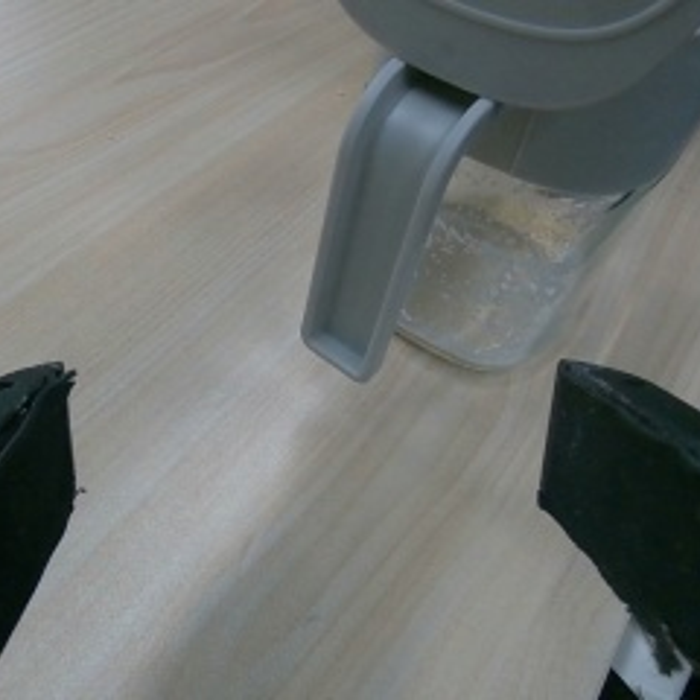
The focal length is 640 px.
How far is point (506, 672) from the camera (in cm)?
14.1
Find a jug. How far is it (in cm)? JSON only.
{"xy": [459, 263], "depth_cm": 16.7}
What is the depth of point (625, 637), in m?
0.149
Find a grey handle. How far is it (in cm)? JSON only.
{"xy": [415, 121], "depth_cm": 12.0}
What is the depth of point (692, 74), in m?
0.120
